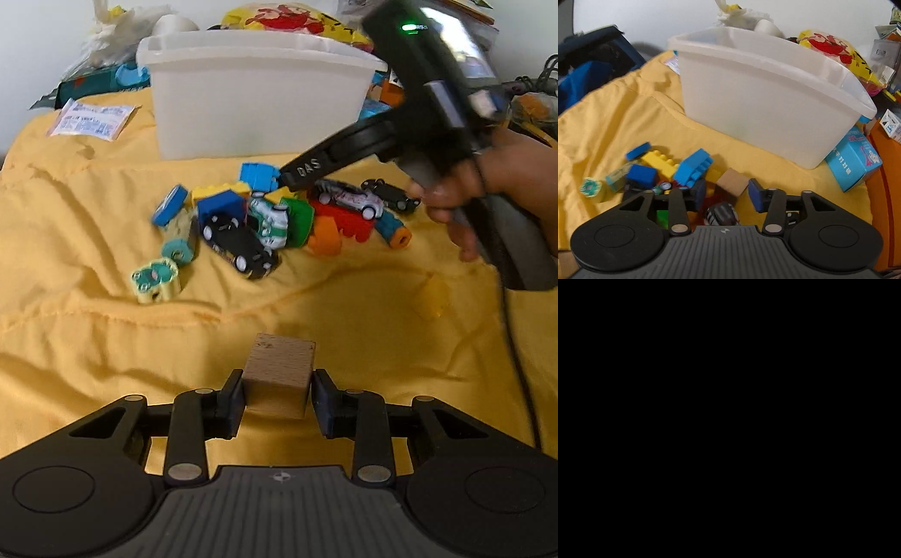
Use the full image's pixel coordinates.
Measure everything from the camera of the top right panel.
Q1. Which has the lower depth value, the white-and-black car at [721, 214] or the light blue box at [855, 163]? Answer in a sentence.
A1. I'd say the white-and-black car.

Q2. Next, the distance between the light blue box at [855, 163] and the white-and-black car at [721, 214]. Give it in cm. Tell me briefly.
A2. Somewhere around 21.5 cm.

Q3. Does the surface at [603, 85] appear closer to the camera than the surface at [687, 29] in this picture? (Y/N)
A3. Y

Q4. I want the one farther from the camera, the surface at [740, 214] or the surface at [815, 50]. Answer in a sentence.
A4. The surface at [815, 50] is the farther one.

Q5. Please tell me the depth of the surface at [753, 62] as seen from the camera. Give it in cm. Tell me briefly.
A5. Roughly 14.0 cm from the viewpoint.

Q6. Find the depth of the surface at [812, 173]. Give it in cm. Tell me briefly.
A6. Somewhere near 22.4 cm.

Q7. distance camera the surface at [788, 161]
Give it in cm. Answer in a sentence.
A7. The camera is 23.2 cm from the surface at [788, 161].

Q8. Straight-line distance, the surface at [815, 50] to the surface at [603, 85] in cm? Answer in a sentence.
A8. That's roughly 82.4 cm.

